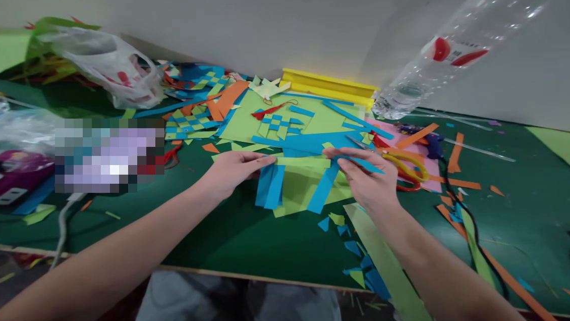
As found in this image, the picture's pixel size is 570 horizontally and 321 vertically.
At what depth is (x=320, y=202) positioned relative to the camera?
21.1 cm

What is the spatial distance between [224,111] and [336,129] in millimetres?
265

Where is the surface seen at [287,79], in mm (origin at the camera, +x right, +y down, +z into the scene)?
(8, -290, 432)

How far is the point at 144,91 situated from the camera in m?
0.33

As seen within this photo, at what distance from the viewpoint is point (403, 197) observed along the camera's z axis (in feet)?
0.98

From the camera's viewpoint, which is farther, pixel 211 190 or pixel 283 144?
pixel 283 144

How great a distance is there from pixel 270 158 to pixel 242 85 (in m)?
0.33

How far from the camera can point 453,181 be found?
0.33 metres

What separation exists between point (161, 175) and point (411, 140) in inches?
21.87

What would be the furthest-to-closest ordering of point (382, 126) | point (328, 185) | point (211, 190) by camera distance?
point (382, 126) > point (328, 185) > point (211, 190)

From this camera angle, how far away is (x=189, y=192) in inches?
7.54

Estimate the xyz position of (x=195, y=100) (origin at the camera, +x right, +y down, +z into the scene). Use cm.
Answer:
(-21.0, -18.8, 38.1)

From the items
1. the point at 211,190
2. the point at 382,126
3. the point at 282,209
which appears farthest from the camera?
the point at 382,126

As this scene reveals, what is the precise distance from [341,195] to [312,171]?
76mm

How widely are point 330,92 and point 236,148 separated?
320 millimetres

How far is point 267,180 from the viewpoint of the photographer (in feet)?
0.81

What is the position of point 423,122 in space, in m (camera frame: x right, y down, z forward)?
(0.398, -0.143, 0.447)

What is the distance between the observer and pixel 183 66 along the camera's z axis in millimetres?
435

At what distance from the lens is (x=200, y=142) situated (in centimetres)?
31.9

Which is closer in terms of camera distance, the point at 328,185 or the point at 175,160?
the point at 328,185

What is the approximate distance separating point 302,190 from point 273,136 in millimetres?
164

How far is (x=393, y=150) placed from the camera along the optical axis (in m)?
0.36

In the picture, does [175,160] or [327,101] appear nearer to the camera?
[175,160]
